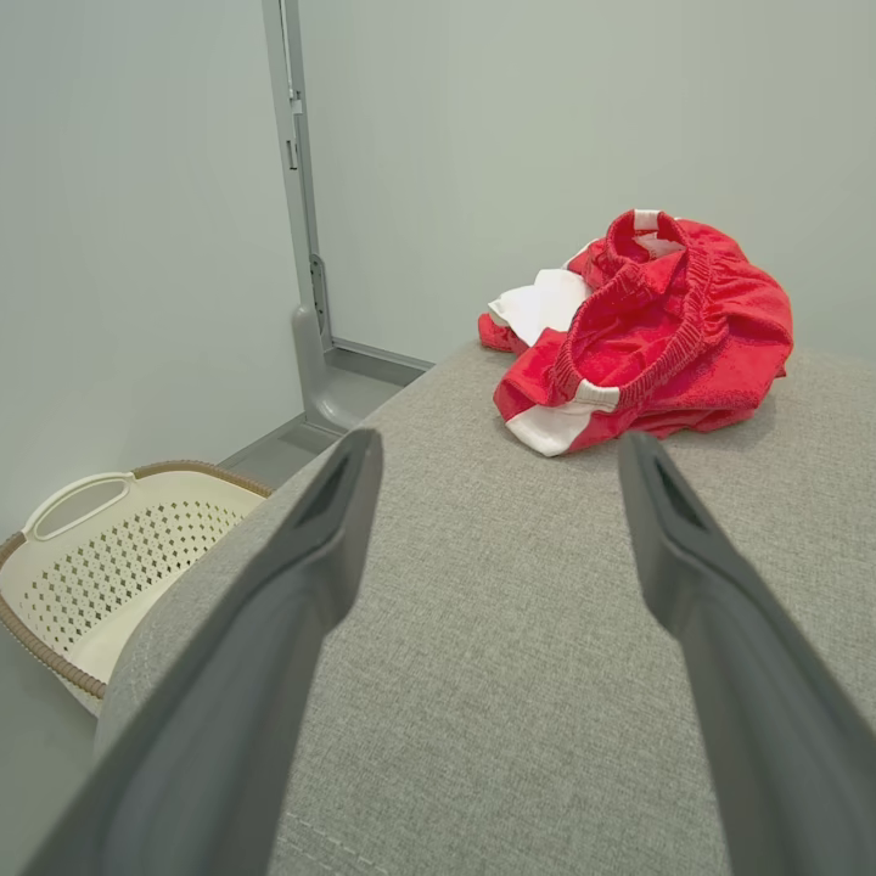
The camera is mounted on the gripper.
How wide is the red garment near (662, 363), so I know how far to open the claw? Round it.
11 cm
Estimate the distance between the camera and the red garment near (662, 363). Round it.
32 cm
